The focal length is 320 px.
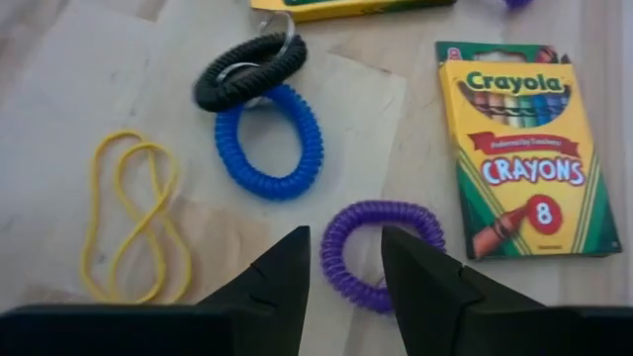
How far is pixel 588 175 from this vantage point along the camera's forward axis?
5.88 inches

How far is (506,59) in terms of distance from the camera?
173 millimetres

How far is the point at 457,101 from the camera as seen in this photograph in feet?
0.501

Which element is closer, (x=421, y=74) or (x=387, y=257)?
(x=387, y=257)

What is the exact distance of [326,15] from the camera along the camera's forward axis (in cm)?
16.5

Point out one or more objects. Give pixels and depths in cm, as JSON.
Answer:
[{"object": "crayon box", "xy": [528, 148], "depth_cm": 14.9}]

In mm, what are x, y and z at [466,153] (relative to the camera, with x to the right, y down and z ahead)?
(67, -12, 146)

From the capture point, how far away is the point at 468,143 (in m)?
0.147

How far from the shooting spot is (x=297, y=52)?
0.143 meters

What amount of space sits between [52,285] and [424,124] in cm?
17.5

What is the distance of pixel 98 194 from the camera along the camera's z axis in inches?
5.32

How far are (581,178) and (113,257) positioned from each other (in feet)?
0.689

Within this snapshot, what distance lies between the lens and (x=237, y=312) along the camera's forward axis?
0.036 m

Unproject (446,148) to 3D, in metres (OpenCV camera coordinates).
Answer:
(0.063, -0.016, 0.157)

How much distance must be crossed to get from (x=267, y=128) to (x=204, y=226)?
5.3 centimetres

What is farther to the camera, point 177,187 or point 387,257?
point 177,187

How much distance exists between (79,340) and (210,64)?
0.133 meters
